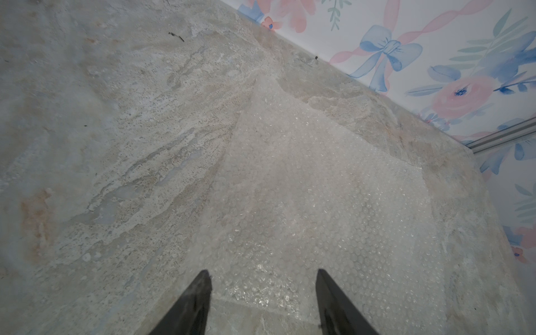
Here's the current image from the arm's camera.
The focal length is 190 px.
Prompt: Current distance from fingertips to the bubble wrap near (305, 188) (inches)?
Response: 7.8 in

